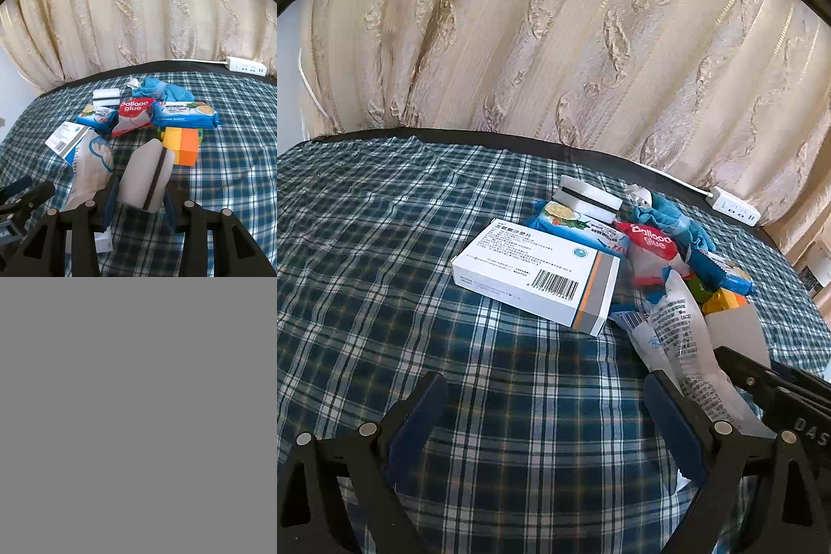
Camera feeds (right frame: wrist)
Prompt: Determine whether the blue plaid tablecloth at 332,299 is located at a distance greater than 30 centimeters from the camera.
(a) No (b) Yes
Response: a

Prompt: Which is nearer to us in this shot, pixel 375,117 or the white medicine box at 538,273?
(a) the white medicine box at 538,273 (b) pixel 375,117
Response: a

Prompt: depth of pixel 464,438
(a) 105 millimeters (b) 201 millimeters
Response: a

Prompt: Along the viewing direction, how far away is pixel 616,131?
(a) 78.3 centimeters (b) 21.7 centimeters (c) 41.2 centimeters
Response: c

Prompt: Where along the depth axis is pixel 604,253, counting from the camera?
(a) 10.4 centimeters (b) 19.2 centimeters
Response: b

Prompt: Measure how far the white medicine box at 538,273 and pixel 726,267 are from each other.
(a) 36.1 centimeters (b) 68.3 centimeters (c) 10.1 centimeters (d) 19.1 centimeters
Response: d

